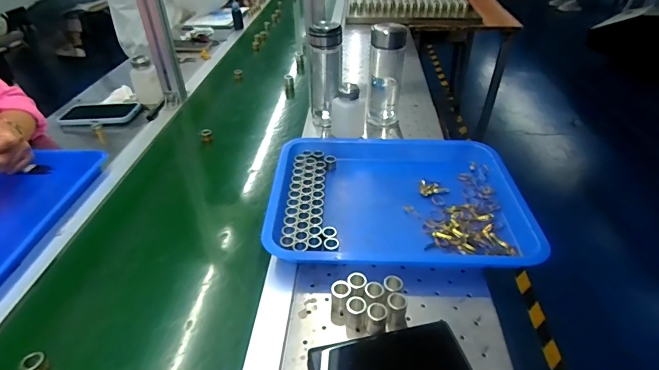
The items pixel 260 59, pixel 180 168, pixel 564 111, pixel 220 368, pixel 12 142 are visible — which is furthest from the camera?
pixel 564 111

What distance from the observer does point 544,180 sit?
2006 millimetres

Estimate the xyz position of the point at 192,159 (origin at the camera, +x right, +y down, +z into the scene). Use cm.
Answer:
(-35.1, -6.6, 102.0)

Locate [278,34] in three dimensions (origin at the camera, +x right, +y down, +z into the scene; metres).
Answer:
(-0.186, -0.547, 1.447)

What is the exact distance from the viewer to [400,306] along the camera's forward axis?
458mm

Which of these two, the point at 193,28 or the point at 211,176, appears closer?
the point at 211,176

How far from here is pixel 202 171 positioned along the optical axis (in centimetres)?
103.7

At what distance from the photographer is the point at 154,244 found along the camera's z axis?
58.5 centimetres

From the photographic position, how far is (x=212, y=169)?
1043 mm

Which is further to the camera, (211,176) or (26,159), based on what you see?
(211,176)

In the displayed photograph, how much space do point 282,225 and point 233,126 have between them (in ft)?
1.736

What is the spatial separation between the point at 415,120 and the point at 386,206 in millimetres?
309

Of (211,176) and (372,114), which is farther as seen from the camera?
(211,176)

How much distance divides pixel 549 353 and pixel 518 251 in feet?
2.768

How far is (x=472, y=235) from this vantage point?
568 mm

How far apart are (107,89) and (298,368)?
88.0 centimetres

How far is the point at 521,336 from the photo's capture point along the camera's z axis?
3.901ft

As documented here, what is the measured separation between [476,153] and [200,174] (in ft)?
2.240

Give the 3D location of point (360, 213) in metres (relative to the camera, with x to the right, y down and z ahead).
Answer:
(0.049, 0.045, 0.620)

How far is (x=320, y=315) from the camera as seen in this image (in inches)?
18.53

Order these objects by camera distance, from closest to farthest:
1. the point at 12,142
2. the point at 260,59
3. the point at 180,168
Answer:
the point at 12,142
the point at 180,168
the point at 260,59

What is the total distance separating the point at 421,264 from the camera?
0.535 metres

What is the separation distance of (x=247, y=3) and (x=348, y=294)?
1.504m
